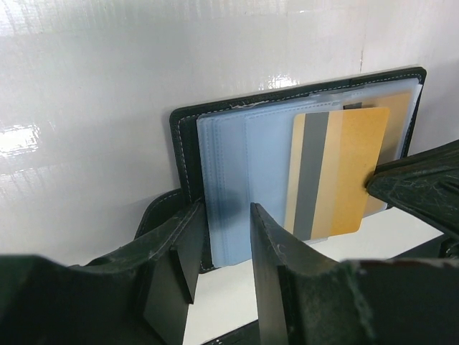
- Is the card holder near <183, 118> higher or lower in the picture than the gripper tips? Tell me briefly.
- The card holder near <183, 118> is higher in the picture.
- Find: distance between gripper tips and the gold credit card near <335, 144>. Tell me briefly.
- Looks like 7.2 centimetres.
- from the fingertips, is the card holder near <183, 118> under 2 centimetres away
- No.
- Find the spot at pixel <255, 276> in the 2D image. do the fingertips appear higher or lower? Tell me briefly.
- The fingertips are higher in the 2D image.
